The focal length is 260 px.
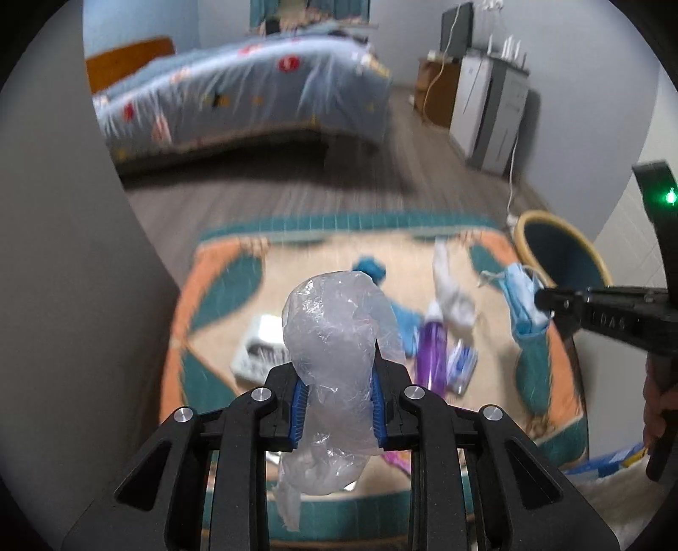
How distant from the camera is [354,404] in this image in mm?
90

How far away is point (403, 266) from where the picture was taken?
1.135 feet

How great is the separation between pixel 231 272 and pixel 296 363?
0.911 ft

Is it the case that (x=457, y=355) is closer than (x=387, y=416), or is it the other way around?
(x=387, y=416)

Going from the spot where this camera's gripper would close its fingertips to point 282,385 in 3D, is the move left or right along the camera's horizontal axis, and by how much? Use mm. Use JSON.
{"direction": "left", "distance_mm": 19}

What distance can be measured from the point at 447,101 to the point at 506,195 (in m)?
0.87

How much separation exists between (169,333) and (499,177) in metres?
1.44

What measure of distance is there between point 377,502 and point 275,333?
198mm

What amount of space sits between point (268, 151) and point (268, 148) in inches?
1.07

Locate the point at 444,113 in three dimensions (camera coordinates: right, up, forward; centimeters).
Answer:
(70.0, 111.1, 138.8)

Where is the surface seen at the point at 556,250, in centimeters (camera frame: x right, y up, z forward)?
(47.9, 6.4, 42.7)

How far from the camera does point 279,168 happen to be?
979mm

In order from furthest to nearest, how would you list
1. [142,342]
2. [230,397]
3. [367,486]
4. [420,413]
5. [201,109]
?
[201,109]
[142,342]
[230,397]
[367,486]
[420,413]

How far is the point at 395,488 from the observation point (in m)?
0.18

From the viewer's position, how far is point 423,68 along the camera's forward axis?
1.33 metres

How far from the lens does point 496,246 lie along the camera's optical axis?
364mm

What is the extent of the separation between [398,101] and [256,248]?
2350 millimetres

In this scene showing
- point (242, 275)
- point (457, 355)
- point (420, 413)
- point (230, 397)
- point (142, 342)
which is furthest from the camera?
point (142, 342)

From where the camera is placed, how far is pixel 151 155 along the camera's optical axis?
90.7 cm

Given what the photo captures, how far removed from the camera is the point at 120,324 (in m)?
0.31

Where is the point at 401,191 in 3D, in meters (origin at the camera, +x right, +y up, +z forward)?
(0.224, 0.321, 0.891)

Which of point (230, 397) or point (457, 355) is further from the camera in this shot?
point (457, 355)

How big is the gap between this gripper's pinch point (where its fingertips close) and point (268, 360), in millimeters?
139

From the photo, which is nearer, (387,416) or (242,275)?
(387,416)

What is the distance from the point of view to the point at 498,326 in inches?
11.13

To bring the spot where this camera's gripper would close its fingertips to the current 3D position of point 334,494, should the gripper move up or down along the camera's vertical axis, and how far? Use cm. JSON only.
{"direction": "down", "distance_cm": 15.6}

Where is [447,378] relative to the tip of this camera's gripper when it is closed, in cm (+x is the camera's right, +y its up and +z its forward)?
(11.0, -6.6, 10.7)
